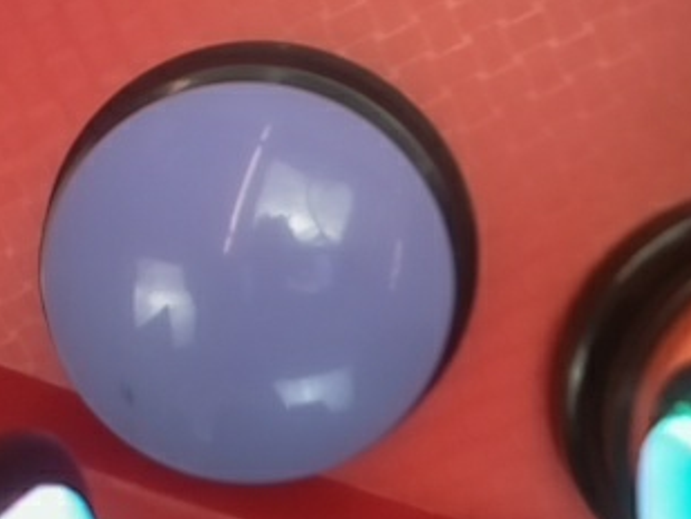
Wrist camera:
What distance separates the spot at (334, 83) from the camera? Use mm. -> Around 128 millimetres.
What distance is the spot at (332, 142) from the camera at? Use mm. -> Around 119 millimetres.
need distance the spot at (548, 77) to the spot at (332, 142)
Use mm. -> Around 56 millimetres.
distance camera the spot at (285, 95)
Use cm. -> Around 12 centimetres.
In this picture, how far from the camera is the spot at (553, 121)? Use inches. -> Around 6 inches.
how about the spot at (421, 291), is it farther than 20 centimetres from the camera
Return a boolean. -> False
